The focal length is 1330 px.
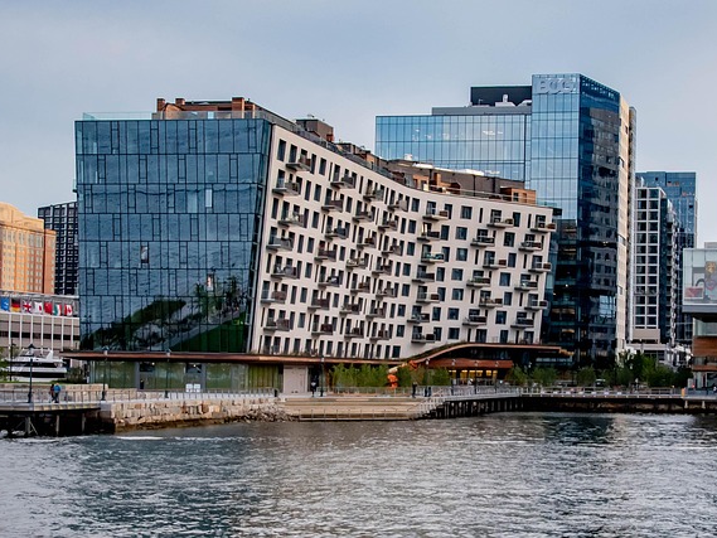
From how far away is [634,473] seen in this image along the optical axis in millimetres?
72642

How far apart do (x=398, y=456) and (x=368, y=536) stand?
2920 centimetres

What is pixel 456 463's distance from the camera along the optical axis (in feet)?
247

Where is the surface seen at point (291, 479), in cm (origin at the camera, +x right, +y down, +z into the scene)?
(-325, 1025, 6461)

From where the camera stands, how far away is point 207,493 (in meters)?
59.0

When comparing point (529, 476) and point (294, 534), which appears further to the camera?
point (529, 476)

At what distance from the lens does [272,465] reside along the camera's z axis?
70.5m

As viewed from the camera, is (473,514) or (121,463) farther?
(121,463)

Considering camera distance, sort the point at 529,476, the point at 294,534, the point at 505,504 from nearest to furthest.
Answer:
the point at 294,534 < the point at 505,504 < the point at 529,476

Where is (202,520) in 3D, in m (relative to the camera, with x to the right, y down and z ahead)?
(-6.05, 9.75, 51.31)

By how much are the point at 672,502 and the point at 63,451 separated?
112 ft

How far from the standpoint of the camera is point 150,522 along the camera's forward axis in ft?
167

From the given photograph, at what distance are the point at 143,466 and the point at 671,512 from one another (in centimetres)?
2688

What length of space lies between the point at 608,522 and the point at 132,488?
2126 centimetres

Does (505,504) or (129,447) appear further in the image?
(129,447)

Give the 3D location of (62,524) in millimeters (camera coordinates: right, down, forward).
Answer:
(-11230, 9702, 50254)

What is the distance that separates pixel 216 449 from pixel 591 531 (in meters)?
32.6

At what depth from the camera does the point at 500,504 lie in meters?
58.0

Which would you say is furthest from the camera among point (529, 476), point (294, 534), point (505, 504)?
point (529, 476)

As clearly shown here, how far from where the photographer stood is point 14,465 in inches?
2659

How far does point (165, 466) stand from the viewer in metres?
68.5

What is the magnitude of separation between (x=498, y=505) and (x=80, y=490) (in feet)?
60.7

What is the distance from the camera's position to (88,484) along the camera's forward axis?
60842mm
